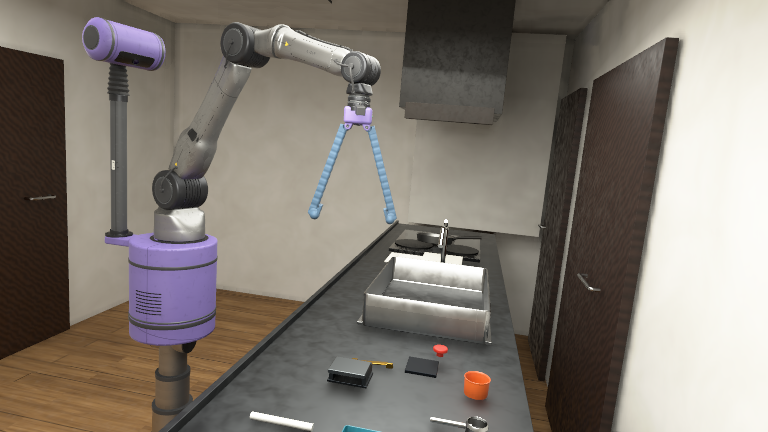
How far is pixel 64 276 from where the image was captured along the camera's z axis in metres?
3.522

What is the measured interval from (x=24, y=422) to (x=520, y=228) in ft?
11.470

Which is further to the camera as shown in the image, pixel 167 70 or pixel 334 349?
pixel 167 70

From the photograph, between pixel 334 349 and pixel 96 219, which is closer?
pixel 334 349

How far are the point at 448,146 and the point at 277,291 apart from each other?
2.207 m

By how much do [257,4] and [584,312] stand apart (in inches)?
123.25

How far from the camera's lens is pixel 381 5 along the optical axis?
3.341 meters

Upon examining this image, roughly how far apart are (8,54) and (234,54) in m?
2.456

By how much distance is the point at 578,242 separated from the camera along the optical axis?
267.7cm

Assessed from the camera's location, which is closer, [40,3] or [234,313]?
[40,3]

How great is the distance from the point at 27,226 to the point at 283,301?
215.3 cm

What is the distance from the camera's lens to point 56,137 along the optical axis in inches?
130.85

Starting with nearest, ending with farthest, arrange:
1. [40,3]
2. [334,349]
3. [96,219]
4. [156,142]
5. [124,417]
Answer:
[334,349]
[124,417]
[40,3]
[96,219]
[156,142]

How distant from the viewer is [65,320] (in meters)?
3.576

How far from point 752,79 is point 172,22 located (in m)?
4.626

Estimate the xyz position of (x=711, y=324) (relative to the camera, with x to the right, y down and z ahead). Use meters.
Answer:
(0.889, 0.295, 1.279)

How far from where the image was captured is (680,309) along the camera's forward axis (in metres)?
1.469

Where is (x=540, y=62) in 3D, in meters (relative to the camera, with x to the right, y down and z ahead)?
(1.231, -1.207, 3.705)

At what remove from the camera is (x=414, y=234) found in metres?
3.599

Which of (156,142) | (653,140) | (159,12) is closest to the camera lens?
(653,140)

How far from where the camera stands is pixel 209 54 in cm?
447.0

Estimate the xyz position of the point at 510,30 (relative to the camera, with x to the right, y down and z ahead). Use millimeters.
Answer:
(763, -1119, 2843)

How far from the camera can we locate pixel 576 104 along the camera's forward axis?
10.441 ft
